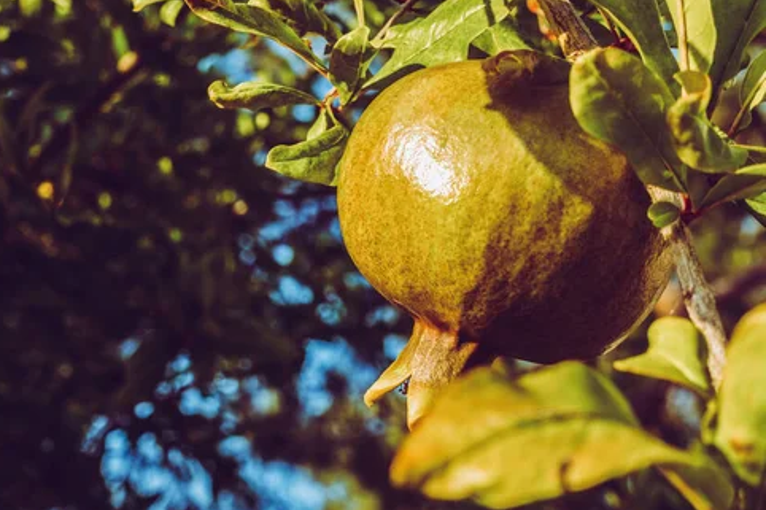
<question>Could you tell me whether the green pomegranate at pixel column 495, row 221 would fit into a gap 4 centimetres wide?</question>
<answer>No.</answer>
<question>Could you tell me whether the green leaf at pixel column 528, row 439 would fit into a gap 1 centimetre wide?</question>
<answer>No.</answer>
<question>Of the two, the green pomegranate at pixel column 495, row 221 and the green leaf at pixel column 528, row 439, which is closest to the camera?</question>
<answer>The green leaf.</answer>
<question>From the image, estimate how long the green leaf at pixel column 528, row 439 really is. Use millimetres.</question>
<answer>54 millimetres.</answer>
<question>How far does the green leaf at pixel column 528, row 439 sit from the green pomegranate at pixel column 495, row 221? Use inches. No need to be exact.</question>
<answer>4 inches.</answer>
